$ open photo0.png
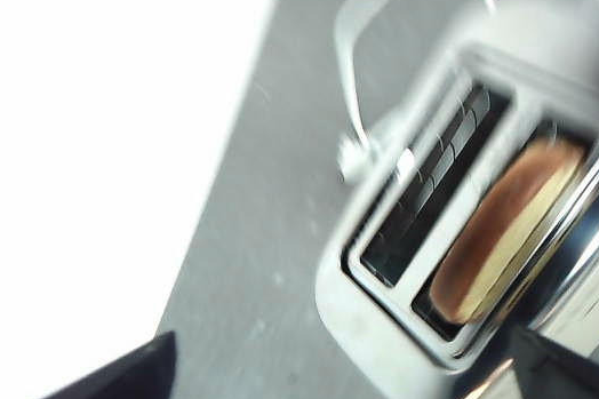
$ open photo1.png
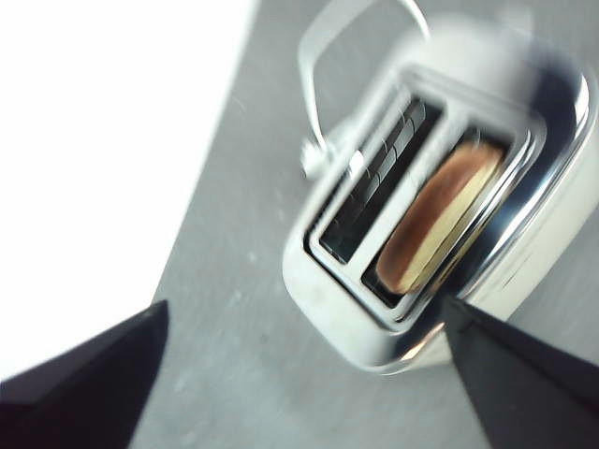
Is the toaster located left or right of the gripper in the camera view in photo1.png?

right

